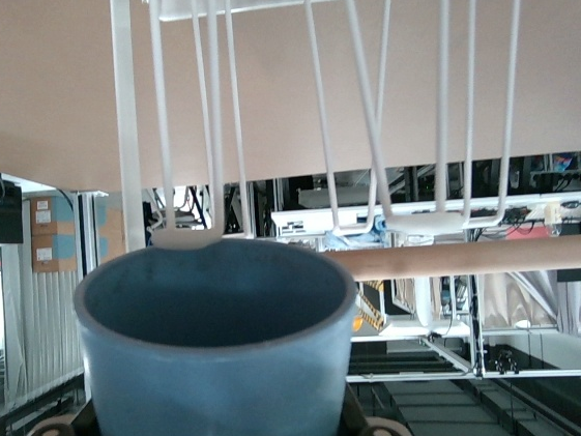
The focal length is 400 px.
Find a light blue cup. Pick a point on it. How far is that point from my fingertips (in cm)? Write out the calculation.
Where the fingertips would meet: at (227, 402), depth ≈ 16.4 cm
Light blue cup: at (260, 399), depth ≈ 8.4 cm
Ahead = object depth − fingertip depth = 8.4 − 16.4 = -8.0 cm
Right of the fingertips ≈ 1.2 cm
Down from the fingertips ≈ -3.1 cm
Straight-line distance = √(ahead² + right² + down²) = √((-8.0)² + 1.2² + (-3.1)²) = 8.7 cm
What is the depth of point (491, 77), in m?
0.40
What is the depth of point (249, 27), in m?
0.29
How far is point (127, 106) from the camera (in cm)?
17.2
